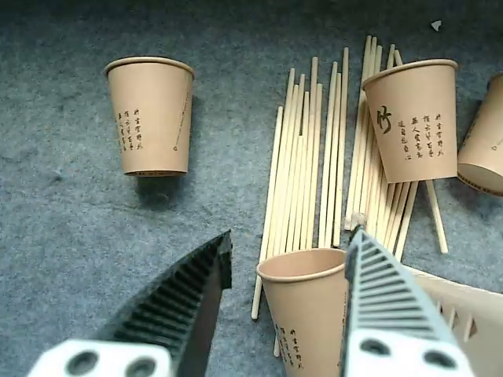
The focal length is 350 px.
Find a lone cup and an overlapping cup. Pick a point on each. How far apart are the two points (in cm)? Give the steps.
Lone cup: pixel (153, 114), depth ≈ 28.3 cm
Overlapping cup: pixel (413, 118), depth ≈ 29.1 cm
Difference across the image ≈ 20.9 cm
Depth difference = 29.1 - 28.3 = 0.8 cm
Distance = sqrt(difference across the image^2 + depth difference^2) = sqrt(20.9^2 + 0.8^2) = 20.9 cm
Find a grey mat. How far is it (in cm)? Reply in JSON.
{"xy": [63, 220], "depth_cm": 32.4}
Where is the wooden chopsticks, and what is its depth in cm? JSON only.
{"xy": [302, 156], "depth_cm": 33.7}
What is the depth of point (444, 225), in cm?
32.8
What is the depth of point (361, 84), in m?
0.35
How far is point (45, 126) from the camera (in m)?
0.34
